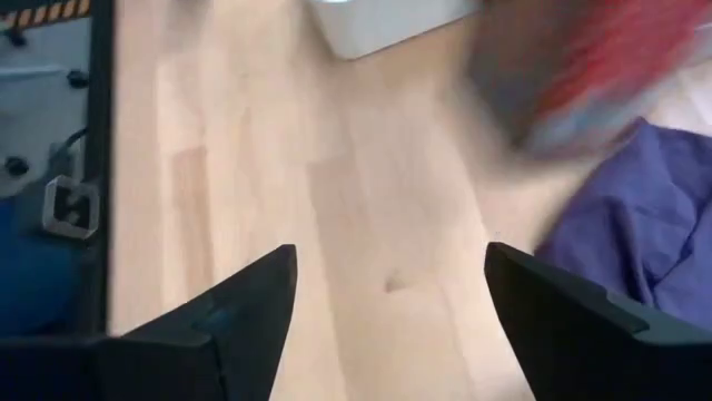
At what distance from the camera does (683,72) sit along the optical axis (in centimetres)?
34.2

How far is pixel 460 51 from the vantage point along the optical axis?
14.59 inches

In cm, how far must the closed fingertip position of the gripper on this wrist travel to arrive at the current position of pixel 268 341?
4.3

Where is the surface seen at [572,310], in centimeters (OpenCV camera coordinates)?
(4.1, 2.1, 6.7)

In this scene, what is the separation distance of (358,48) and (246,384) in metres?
0.346

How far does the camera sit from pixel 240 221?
328mm

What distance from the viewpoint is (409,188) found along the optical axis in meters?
0.325

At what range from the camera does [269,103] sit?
1.208ft

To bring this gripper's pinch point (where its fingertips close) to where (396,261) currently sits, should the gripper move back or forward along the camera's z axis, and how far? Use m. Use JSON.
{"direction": "forward", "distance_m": 0.195}

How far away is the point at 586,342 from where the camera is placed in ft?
0.208

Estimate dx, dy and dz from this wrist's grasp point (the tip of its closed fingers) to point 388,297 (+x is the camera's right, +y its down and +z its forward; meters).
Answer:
(0.017, 0.062, 0.186)

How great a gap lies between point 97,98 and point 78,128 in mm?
39

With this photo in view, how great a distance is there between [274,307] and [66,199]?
31.8cm

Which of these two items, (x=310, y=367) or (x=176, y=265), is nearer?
(x=310, y=367)

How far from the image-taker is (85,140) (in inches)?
14.44

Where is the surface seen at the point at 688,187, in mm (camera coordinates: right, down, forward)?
(281, -10, 300)

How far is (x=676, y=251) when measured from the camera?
26.9 centimetres

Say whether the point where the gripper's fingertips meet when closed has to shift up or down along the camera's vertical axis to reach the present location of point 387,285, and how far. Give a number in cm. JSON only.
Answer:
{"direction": "down", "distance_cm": 5.3}

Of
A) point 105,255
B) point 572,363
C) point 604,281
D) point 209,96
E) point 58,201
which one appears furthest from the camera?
point 209,96

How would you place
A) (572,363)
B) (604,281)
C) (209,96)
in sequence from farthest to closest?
(209,96)
(604,281)
(572,363)

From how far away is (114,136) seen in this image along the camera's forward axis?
1.224 ft

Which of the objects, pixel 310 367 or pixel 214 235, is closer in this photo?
pixel 310 367

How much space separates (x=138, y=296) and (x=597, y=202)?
38.9 cm

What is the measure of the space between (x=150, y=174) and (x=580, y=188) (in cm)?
40.0

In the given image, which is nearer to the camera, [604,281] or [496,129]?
[604,281]

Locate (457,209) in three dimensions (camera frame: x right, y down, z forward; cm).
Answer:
(9.0, 0.9, 31.5)

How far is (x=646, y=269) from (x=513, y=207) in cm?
10.3
